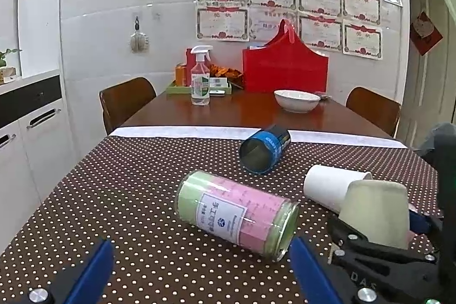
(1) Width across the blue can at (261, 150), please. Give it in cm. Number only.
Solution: 6.5
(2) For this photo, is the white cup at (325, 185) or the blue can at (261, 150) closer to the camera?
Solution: white cup
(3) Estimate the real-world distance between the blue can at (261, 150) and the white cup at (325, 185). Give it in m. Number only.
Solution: 0.135
